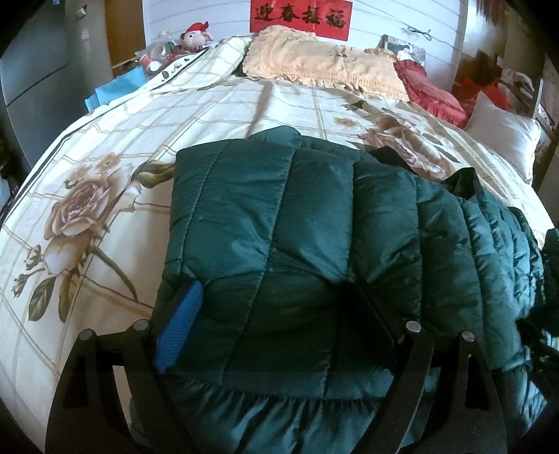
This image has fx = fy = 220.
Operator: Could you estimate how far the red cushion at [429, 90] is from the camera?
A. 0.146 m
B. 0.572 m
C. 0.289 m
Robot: B.
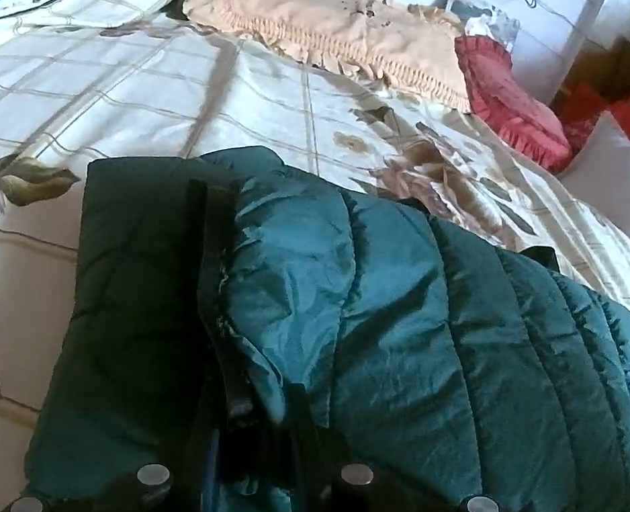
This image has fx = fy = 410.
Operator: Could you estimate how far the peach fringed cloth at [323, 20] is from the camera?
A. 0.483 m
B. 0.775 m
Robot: B.
